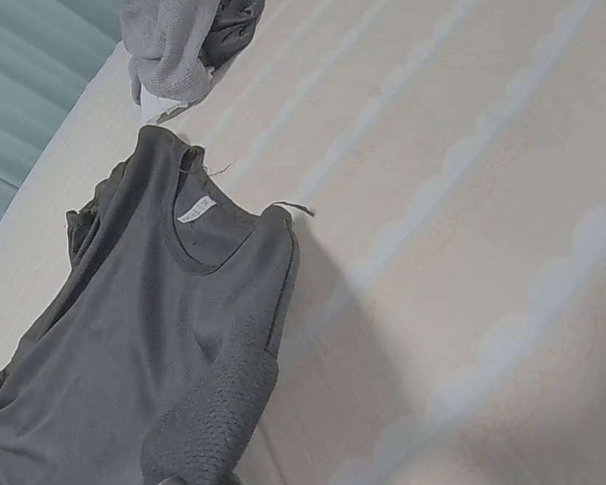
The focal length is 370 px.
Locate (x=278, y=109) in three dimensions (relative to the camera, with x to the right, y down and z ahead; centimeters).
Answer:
(-1.7, -11.1, 30.9)

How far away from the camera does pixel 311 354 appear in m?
0.190

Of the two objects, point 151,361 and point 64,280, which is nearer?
point 151,361

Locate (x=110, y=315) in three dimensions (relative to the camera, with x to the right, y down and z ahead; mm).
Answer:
(-177, 67, 312)

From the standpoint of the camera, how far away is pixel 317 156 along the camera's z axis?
256mm

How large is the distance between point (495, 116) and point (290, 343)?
0.530ft

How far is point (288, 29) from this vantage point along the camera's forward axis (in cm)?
36.7

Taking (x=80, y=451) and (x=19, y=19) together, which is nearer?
(x=80, y=451)

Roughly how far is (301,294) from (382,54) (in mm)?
184

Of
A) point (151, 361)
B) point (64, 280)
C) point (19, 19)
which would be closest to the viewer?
point (151, 361)

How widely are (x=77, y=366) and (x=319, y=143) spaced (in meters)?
0.300

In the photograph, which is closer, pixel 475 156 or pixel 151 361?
pixel 475 156

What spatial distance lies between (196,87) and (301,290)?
290 mm

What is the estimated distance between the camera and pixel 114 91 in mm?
733

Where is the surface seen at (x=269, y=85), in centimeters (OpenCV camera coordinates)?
(-2.6, -14.3, 33.5)

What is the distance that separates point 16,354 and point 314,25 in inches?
21.43

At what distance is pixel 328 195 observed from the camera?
23.5 centimetres

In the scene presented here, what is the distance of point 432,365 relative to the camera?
15.6 centimetres

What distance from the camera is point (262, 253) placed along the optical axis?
21.4 cm

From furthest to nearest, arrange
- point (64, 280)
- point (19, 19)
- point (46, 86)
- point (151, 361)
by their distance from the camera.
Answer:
point (46, 86), point (19, 19), point (64, 280), point (151, 361)

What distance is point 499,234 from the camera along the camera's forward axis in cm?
16.6

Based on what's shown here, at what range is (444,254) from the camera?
17.7 cm

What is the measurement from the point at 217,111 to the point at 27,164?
148.2 cm
